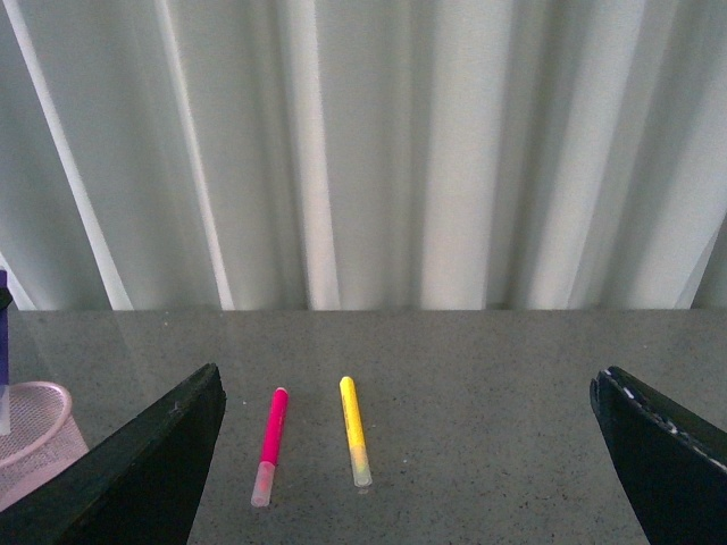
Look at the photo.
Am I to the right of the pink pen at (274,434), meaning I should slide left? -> yes
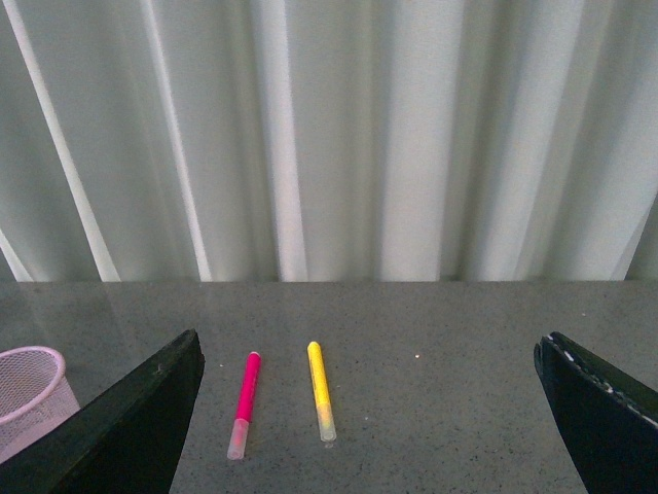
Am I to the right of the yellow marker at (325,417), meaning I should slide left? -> yes
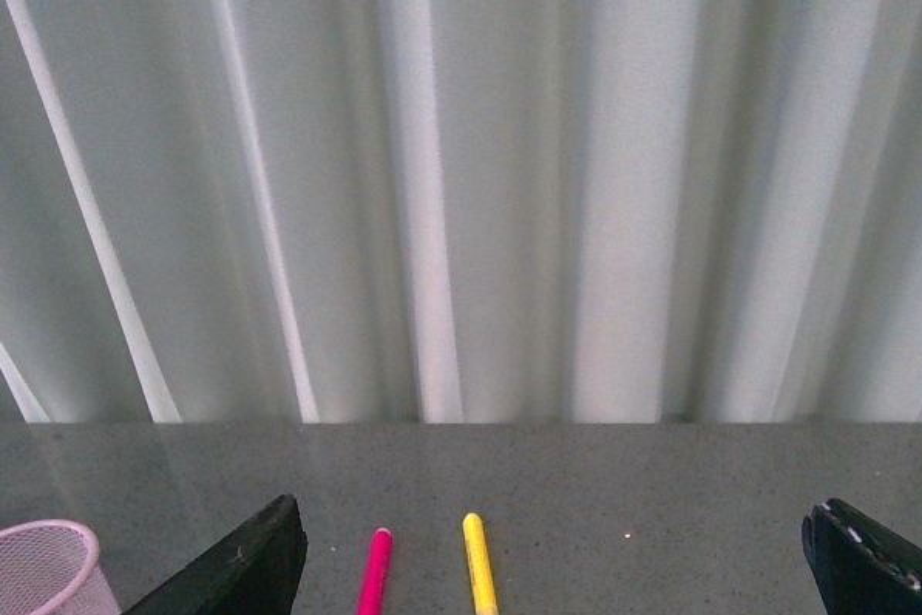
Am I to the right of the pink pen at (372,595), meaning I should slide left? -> yes
